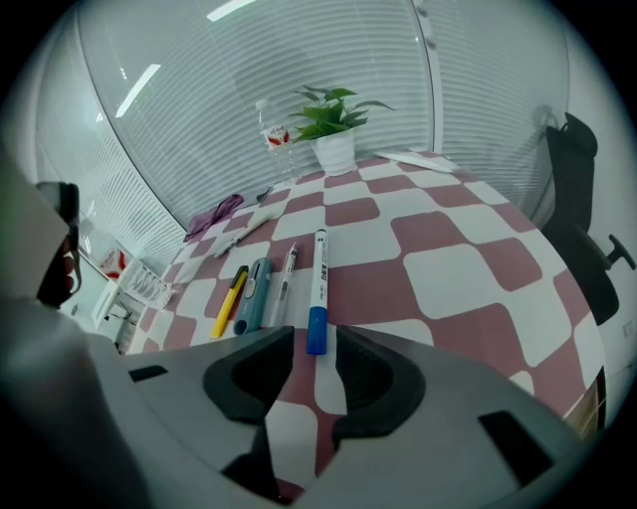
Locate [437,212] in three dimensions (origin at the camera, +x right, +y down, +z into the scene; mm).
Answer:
(168, -55, 173)

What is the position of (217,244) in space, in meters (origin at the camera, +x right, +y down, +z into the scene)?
(-0.227, -0.018, 0.307)

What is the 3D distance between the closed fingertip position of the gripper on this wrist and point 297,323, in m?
0.036

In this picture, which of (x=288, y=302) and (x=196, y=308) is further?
(x=196, y=308)

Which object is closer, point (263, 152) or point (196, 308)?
point (196, 308)

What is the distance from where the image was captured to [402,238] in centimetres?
16.5

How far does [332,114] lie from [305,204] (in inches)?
8.13

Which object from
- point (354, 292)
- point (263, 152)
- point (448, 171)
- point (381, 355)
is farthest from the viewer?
point (263, 152)

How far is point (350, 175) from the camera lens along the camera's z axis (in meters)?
0.327

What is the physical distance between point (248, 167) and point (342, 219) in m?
0.425

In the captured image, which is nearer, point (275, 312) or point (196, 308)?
point (275, 312)

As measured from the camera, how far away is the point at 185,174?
432 millimetres

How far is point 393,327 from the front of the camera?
0.108 metres

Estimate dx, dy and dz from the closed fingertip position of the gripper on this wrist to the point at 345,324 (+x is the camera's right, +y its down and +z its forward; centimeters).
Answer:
(3.2, 1.1, 1.6)

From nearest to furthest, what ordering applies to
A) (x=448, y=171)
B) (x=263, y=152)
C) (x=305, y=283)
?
(x=305, y=283) → (x=448, y=171) → (x=263, y=152)

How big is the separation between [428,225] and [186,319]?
14.73 inches

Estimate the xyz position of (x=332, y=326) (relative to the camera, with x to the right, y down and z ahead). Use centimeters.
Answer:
(1.4, 6.7, 12.5)

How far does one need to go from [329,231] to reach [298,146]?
338 millimetres

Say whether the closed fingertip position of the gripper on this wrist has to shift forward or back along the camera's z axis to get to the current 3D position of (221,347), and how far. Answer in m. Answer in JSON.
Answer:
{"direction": "back", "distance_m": 0.047}

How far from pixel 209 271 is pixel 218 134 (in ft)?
1.457

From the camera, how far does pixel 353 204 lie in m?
0.241

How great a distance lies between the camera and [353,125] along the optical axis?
0.880ft

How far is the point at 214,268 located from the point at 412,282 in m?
0.302

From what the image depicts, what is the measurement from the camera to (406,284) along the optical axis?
0.420 feet

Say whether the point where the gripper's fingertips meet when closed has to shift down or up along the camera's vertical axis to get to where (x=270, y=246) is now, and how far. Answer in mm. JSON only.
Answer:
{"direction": "up", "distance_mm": 62}

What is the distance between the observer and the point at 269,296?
6.61 inches

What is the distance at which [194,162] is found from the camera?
0.408 meters
